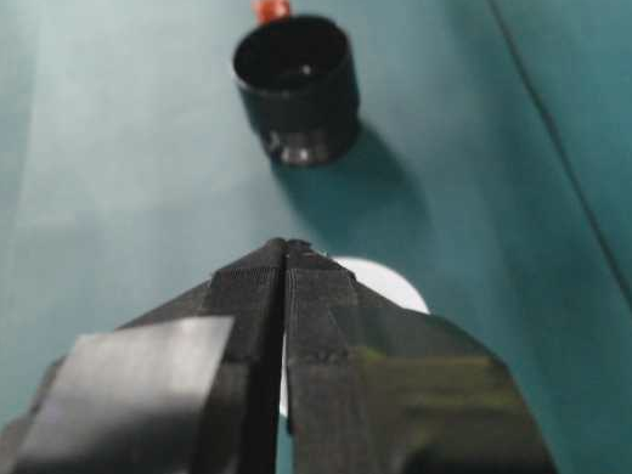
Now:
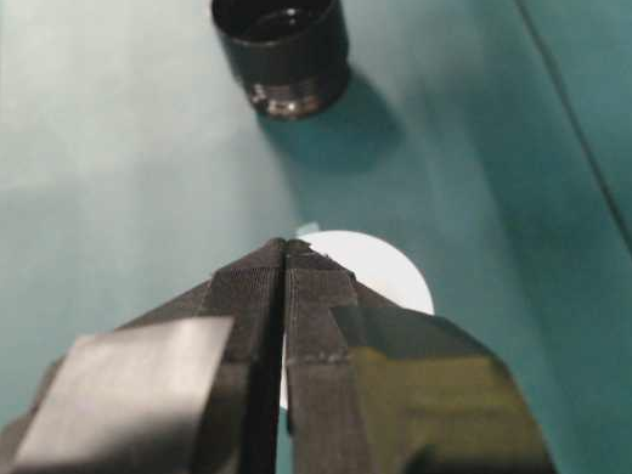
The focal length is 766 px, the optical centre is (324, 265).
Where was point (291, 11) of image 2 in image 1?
[306, 69]
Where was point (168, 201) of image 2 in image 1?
[184, 239]
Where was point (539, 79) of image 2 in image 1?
[538, 135]
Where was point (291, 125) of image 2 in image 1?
[303, 172]
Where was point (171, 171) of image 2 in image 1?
[188, 212]
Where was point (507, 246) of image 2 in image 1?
[507, 284]
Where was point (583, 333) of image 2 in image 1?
[580, 366]
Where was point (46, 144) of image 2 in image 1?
[71, 185]
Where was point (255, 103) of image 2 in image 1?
[271, 152]
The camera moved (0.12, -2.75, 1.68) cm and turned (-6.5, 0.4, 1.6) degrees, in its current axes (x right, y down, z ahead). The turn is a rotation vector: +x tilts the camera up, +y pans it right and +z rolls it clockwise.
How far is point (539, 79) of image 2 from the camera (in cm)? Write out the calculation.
Same point in image 1: (538, 135)
Lens distortion: small
With the camera's turn undone = (538, 135) rotated by (6.5, -0.4, -1.6) degrees = (533, 38)
Parallax in y = 38 - 79 = -41 px
Pixels from centre = 38 - 265 = -227 px
Depth = (focal length * move down - pixels from centre * move ahead) / parallax = (766 * (-2.75) - (-227) * 1.68) / (-41) = (-2106.5 - (-381.36)) / (-41) = -1725.14 / (-41) = 42.1 cm
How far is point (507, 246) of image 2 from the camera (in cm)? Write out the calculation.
Same point in image 1: (507, 284)
Lens distortion: small
With the camera's turn undone = (507, 284) rotated by (6.5, -0.4, -1.6) degrees = (501, 192)
Parallax in y = 192 - 246 = -54 px
Pixels from centre = 192 - 265 = -73 px
Depth = (focal length * move down - pixels from centre * move ahead) / parallax = (766 * (-2.75) - (-73) * 1.68) / (-54) = (-2106.5 - (-122.64)) / (-54) = -1983.86 / (-54) = 36.7 cm
